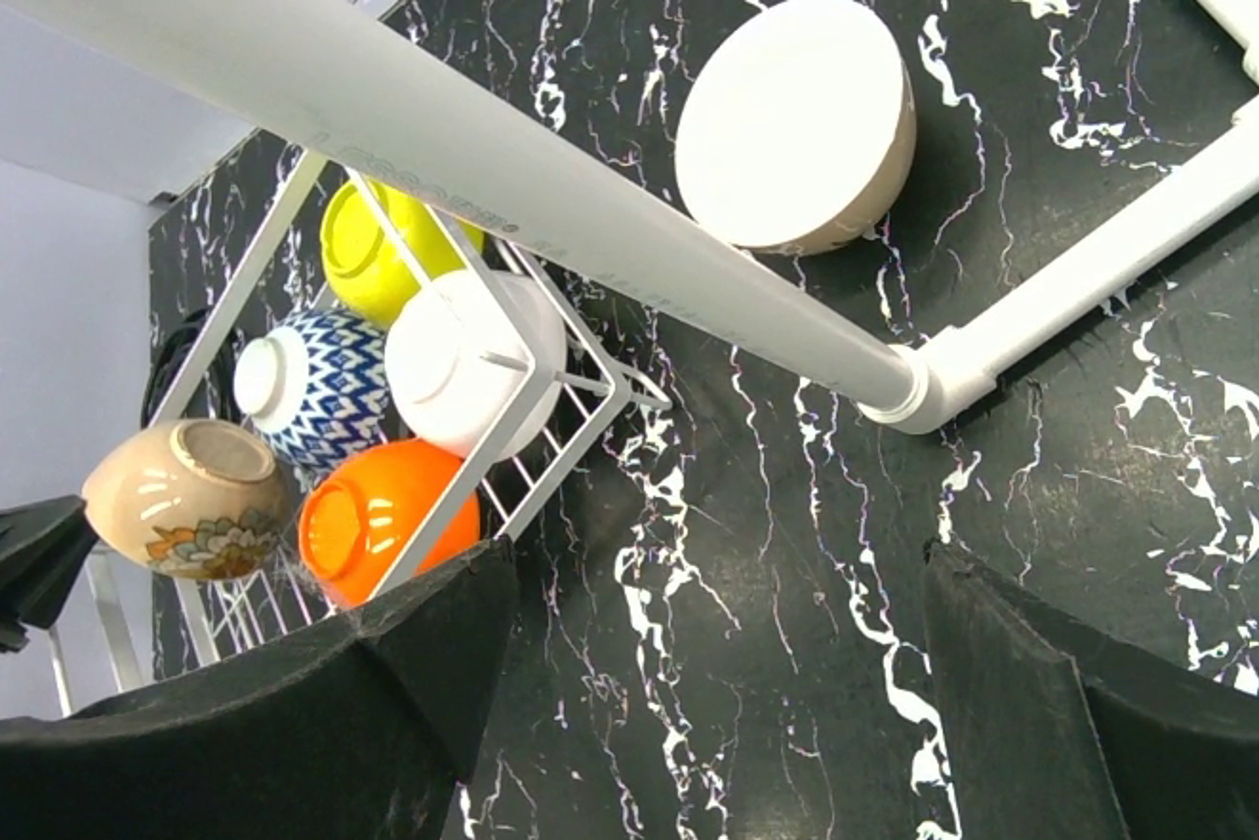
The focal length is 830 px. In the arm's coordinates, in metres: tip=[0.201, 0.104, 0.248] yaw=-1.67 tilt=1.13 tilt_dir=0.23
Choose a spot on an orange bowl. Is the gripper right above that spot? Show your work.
Orange bowl: at (376, 496)
Where the gripper would land: (1045, 579)
Offset right in the image ≈ -0.322 m
Offset up in the image ≈ 0.047 m
Image right, in the arm's axes = (cos(yaw), sin(yaw)) = (cos(-1.67), sin(-1.67)) = (-0.099, -0.995)
Image up, in the arm's axes = (-sin(yaw), cos(yaw)) = (0.995, -0.099)
Move = offset right × image right + offset up × image up = -0.322 × (-0.099, -0.995) + 0.047 × (0.995, -0.099) = (0.079, 0.316) m
Goal = tip + move = (0.201, 0.104) + (0.079, 0.316) = (0.280, 0.420) m
Distance to move = √(0.079² + 0.316²) = 0.326 m
Lined up (within 0.02 m)? 0.326 ≥ 0.02, so no
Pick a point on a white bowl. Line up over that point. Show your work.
White bowl: at (454, 389)
Where the gripper would land: (1045, 579)
Offset right in the image ≈ -0.264 m
Offset up in the image ≈ 0.098 m
Image right, in the arm's axes = (cos(yaw), sin(yaw)) = (cos(-1.67), sin(-1.67)) = (-0.099, -0.995)
Image up, in the arm's axes = (-sin(yaw), cos(yaw)) = (0.995, -0.099)
Move = offset right × image right + offset up × image up = -0.264 × (-0.099, -0.995) + 0.098 × (0.995, -0.099) = (0.124, 0.253) m
Goal = tip + move = (0.201, 0.104) + (0.124, 0.253) = (0.325, 0.357) m
Distance to move = √(0.124² + 0.253²) = 0.282 m
Lined up before moving (within 0.02 m)? 0.282 ≥ 0.02, so no
